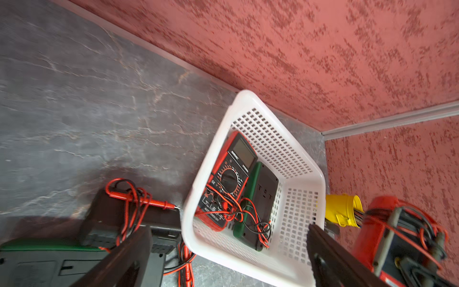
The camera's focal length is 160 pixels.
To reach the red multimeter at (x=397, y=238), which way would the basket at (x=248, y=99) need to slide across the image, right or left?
right

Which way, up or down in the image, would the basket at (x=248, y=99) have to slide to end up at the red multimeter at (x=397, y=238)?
down

